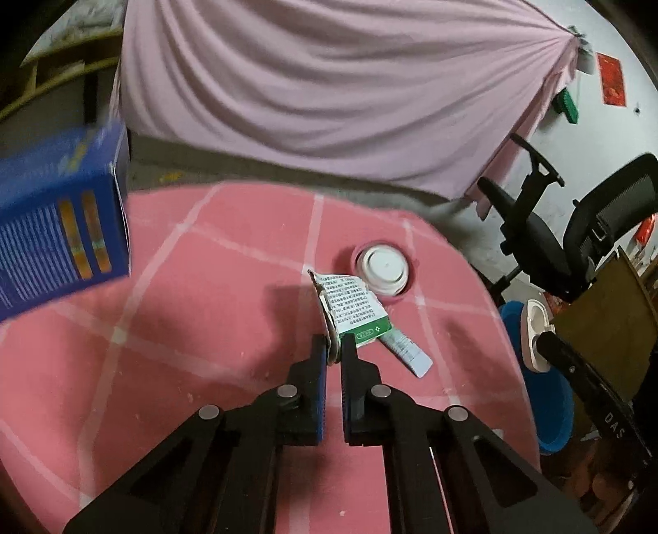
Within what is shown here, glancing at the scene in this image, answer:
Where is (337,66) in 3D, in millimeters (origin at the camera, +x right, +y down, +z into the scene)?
(23, -707, 627)

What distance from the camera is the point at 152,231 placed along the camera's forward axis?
15.3cm

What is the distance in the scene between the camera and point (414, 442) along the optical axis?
55 millimetres

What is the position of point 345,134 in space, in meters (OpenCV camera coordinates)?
(0.054, -0.527, 0.823)

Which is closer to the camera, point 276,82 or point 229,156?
point 276,82

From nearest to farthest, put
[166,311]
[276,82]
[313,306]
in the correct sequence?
[166,311], [313,306], [276,82]

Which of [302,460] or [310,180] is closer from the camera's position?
[302,460]

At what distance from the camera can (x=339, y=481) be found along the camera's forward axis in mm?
91

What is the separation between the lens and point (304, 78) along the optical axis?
25.82 inches

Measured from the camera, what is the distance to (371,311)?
14.1 centimetres

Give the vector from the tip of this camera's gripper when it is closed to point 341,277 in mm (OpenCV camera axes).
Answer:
(7, -34, 16)

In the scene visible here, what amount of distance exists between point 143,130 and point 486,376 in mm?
1227

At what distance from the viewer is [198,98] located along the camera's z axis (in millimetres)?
647

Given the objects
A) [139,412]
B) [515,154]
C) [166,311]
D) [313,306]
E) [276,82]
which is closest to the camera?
[139,412]

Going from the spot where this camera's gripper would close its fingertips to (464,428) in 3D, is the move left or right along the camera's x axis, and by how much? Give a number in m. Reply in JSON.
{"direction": "right", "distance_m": 0.040}

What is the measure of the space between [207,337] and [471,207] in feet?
4.104

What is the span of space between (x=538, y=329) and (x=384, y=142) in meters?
0.896

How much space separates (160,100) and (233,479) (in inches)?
42.99

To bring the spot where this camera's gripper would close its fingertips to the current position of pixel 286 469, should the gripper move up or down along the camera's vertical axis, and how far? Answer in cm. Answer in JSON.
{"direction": "down", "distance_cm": 5.3}

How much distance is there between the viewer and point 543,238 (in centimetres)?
52.3

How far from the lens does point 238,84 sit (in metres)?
0.640

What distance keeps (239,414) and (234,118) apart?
3.159 ft

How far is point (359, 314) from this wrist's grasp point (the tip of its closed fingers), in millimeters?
22

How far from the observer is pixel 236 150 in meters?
0.839

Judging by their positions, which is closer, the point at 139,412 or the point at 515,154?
the point at 139,412

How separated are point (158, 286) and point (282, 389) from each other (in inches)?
4.15

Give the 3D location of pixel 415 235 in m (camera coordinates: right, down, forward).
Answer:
(0.096, -0.048, 0.273)
